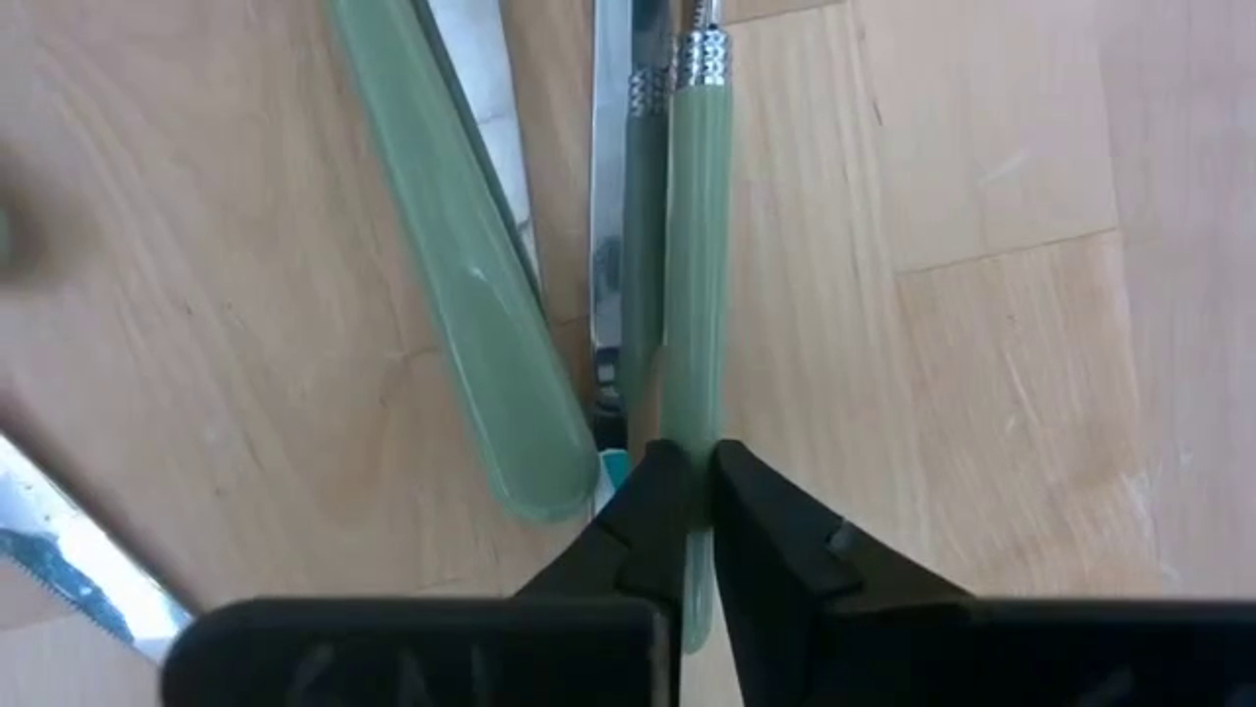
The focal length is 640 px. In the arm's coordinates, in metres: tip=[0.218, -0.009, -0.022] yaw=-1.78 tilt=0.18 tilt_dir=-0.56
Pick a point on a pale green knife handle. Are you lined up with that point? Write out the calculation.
Pale green knife handle: at (648, 126)
Spot straight below the gripper: (692, 464)
Offset right in the image ≈ -0.009 m
Offset up in the image ≈ 0.054 m
Image right, in the arm's axes = (cos(yaw), sin(yaw)) = (cos(-1.78), sin(-1.78)) = (-0.208, -0.978)
Image up, in the arm's axes = (-sin(yaw), cos(yaw)) = (0.978, -0.208)
Move = offset right × image right + offset up × image up = -0.009 × (-0.208, -0.978) + 0.054 × (0.978, -0.208) = (0.055, -0.002) m
New position = tip + move = (0.218, -0.009) + (0.055, -0.002) = (0.273, -0.011) m
Length of the move = √(0.055² + (-0.002)²) = 0.055 m
Lined up (within 0.02 m)? 0.055 ≥ 0.02, so no
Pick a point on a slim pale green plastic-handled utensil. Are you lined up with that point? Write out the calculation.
Slim pale green plastic-handled utensil: at (521, 409)
Spot straight below the gripper: (692, 464)
Offset right in the image ≈ -0.027 m
Offset up in the image ≈ 0.014 m
Image right, in the arm's axes = (cos(yaw), sin(yaw)) = (cos(-1.78), sin(-1.78)) = (-0.208, -0.978)
Image up, in the arm's axes = (-sin(yaw), cos(yaw)) = (0.978, -0.208)
Move = offset right × image right + offset up × image up = -0.027 × (-0.208, -0.978) + 0.014 × (0.978, -0.208) = (0.019, 0.023) m
New position = tip + move = (0.218, -0.009) + (0.019, 0.023) = (0.237, 0.014) m
Length of the move = √(0.019² + 0.023²) = 0.030 m
Lined up (within 0.02 m)? 0.030 ≥ 0.02, so no
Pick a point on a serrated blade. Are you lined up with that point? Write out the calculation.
Serrated blade: at (53, 541)
Spot straight below the gripper: (692, 464)
Offset right in the image ≈ -0.100 m
Offset up in the image ≈ -0.008 m
Image right, in the arm's axes = (cos(yaw), sin(yaw)) = (cos(-1.78), sin(-1.78)) = (-0.208, -0.978)
Image up, in the arm's axes = (-sin(yaw), cos(yaw)) = (0.978, -0.208)
Move = offset right × image right + offset up × image up = -0.100 × (-0.208, -0.978) + (-0.008) × (0.978, -0.208) = (0.013, 0.099) m
New position = tip + move = (0.218, -0.009) + (0.013, 0.099) = (0.231, 0.090) m
Length of the move = √(0.013² + 0.099²) = 0.100 m
Lined up (within 0.02 m)? 0.100 ≥ 0.02, so no
